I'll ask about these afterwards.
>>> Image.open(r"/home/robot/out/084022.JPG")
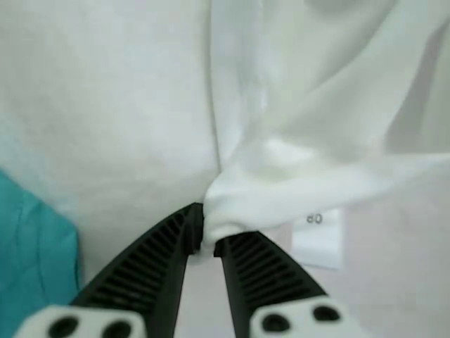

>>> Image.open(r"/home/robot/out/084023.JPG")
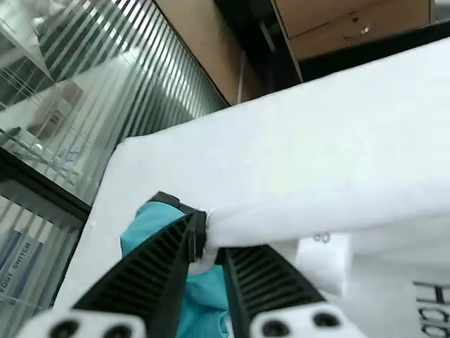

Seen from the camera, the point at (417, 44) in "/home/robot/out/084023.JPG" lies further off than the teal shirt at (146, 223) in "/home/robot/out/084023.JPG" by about 61.8cm.
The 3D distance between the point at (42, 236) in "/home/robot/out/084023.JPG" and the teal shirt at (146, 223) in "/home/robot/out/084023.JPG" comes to 29.8cm.
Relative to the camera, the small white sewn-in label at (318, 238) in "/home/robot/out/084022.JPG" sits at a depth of 12.2cm.
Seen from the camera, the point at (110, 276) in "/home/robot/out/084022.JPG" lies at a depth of 8.9cm.
